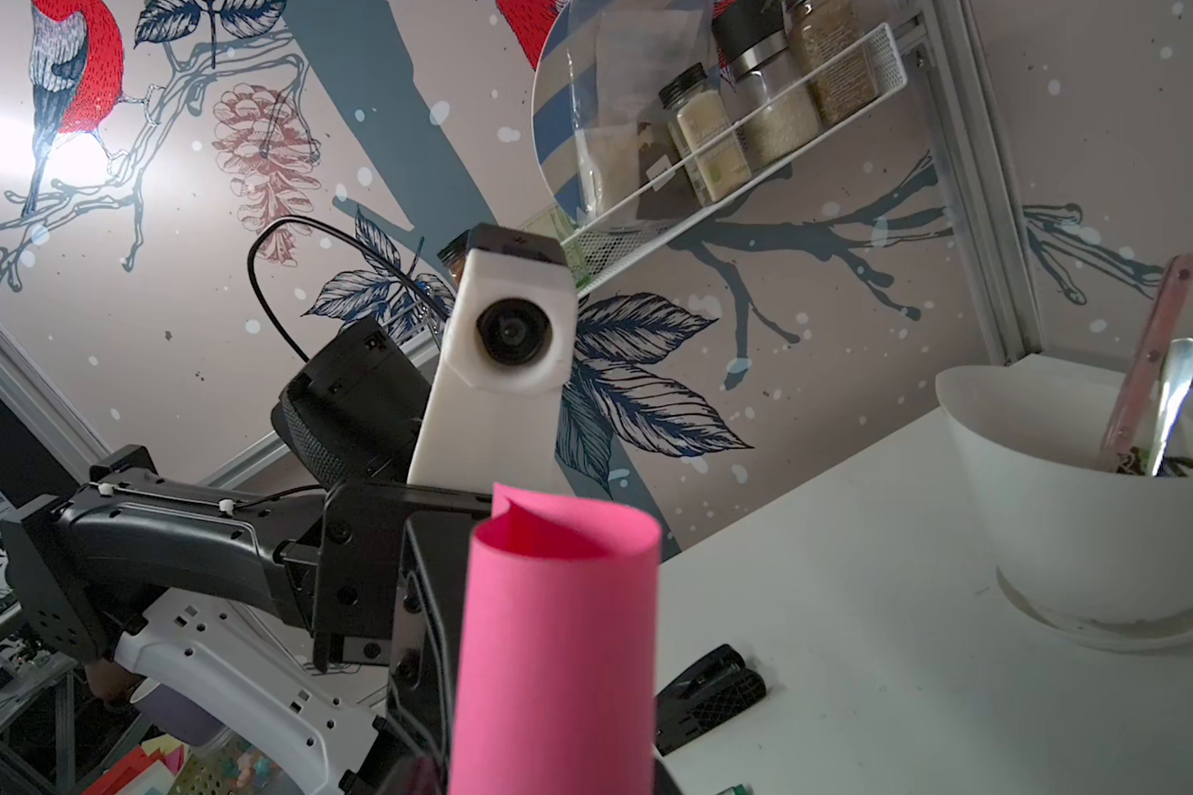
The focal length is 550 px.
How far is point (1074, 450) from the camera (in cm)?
37.2
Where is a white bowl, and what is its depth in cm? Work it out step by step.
Position in the image: (1113, 546)
Opposite edges: (1058, 612), (1101, 386)
Size in the image = sqrt((1101 - 1058)**2 + (612 - 386)**2) = 230 px
Physical size ~ 14.2 cm
Depth = focal length * physical size / size in the image = 550 * 14.2 / 230 = 34.0 cm
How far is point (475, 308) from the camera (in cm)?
13.7
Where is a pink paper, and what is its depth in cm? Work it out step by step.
Position in the image: (550, 765)
Opposite edges: (454, 724), (653, 731)
Size in the image = sqrt((653 - 454)**2 + (731 - 724)**2) = 199 px
Physical size ~ 2.6 cm
Depth = focal length * physical size / size in the image = 550 * 2.6 / 199 = 7.2 cm
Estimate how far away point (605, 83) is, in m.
0.493
